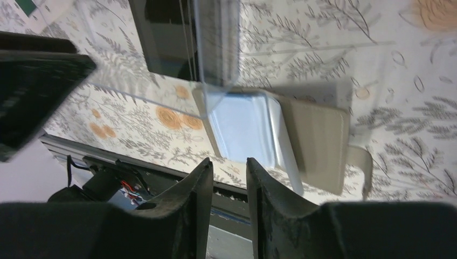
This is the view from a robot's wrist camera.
How much more forward travel do the fingers need to be level with the taupe wallet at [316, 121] in centimetres?
Answer: 4.5 cm.
Figure out whether the taupe wallet lies left or right of the hand.
Answer: Right.
